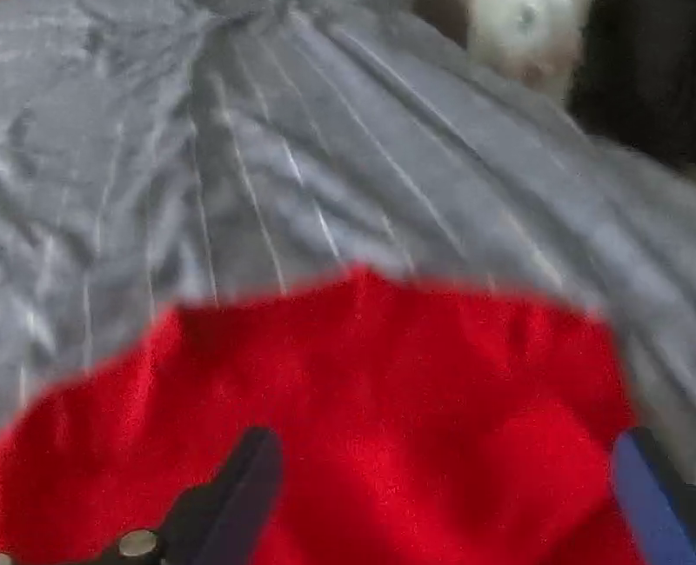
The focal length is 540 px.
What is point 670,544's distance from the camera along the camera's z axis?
69mm

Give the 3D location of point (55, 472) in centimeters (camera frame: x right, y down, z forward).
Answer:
(-16.8, 10.2, 25.5)

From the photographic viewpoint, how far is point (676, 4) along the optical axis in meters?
1.255

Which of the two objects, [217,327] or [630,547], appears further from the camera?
[217,327]

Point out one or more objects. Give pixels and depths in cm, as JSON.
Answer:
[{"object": "sweater", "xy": [407, 396], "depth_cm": 30.0}]

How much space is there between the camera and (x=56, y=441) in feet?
0.884

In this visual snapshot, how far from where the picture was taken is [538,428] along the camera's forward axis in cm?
27.6

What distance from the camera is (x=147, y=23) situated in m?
0.978

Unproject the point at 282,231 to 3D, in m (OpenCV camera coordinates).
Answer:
(-0.053, -0.041, 0.429)

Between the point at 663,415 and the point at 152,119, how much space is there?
61.9cm

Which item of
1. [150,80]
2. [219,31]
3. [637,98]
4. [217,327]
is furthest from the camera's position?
[637,98]

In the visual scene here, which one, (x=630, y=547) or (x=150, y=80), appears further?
(x=150, y=80)

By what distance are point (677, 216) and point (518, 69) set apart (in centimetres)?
123.6

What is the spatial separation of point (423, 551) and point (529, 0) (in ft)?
5.087

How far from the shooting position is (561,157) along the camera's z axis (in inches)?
18.83

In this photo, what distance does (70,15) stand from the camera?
984 millimetres

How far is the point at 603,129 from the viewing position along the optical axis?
1.706 metres

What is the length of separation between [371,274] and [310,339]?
0.064 metres
